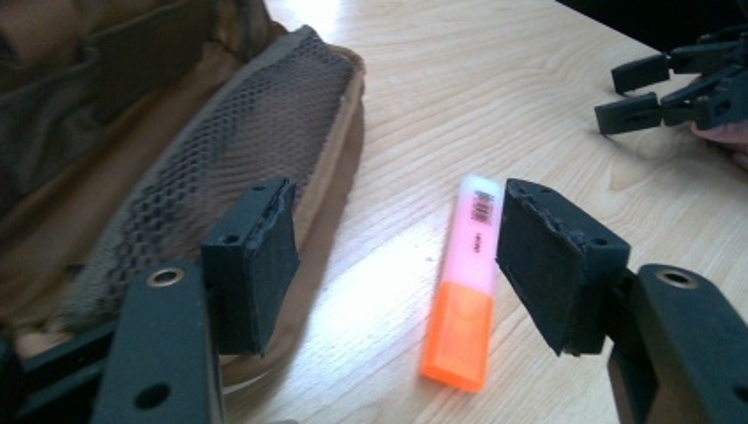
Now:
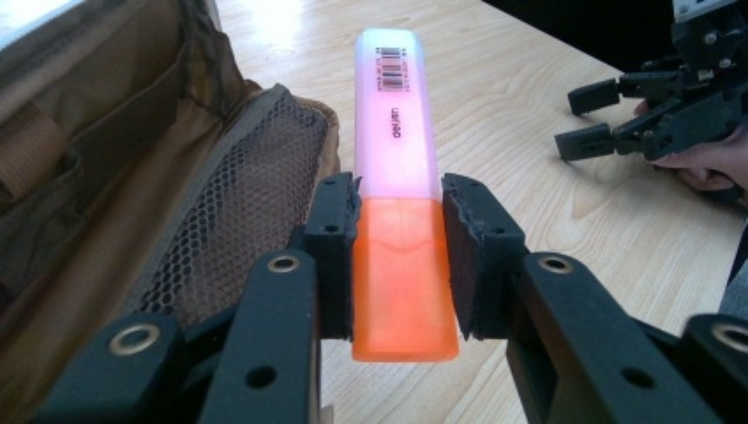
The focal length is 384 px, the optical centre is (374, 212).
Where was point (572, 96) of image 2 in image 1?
[616, 73]
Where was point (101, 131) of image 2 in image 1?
[122, 38]
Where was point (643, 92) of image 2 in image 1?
[696, 67]
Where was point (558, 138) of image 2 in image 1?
[598, 110]
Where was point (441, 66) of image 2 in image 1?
[477, 39]
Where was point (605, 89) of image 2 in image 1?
[654, 64]
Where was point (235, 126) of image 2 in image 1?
[258, 56]
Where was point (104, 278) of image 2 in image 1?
[117, 197]
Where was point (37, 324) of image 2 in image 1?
[47, 230]
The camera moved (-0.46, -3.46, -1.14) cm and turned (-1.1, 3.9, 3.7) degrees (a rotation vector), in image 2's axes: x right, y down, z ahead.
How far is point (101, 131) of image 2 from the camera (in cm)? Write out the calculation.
Match in image 1: (122, 38)
Lens distortion: small
With the camera's turn undone = (122, 38) rotated by (1.1, -3.9, -3.7) degrees = (68, 39)
Disparity in y = 39 − 131 = -92 px
Pixels from centre = 39 − 212 = -173 px
Depth = (focal length × move down − pixels from centre × move ahead) / disparity = (384 × (-3.46) − (-173) × (-1.14)) / (-92) = (-1328.64 − 197.22) / (-92) = -1525.86 / (-92) = 16.6 cm
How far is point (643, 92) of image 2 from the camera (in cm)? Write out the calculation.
Match in image 1: (696, 67)
Lens distortion: small
With the camera's turn undone = (696, 67) rotated by (1.1, -3.9, -3.7) degrees = (646, 47)
Disparity in y = 47 − 92 = -45 px
Pixels from centre = 47 − 212 = -165 px
Depth = (focal length × move down − pixels from centre × move ahead) / disparity = (384 × (-3.46) − (-165) × (-1.14)) / (-45) = (-1328.64 − 188.1) / (-45) = -1516.74 / (-45) = 33.7 cm
